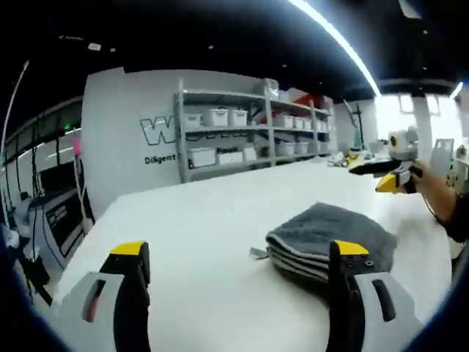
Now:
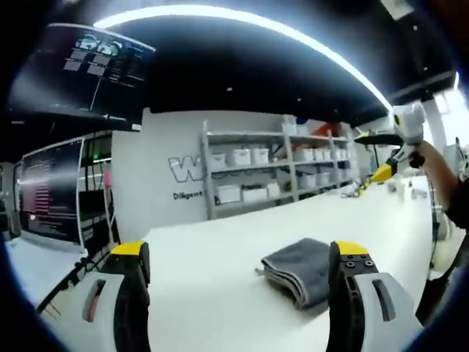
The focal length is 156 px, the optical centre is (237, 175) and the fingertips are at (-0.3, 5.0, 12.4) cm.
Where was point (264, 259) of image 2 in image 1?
[273, 236]
